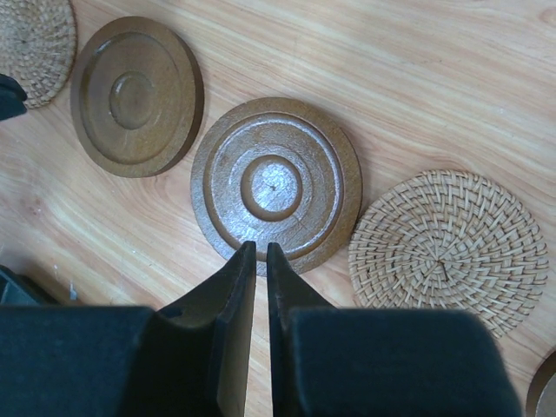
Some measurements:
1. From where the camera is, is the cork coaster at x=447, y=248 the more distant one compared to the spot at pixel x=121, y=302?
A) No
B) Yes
A
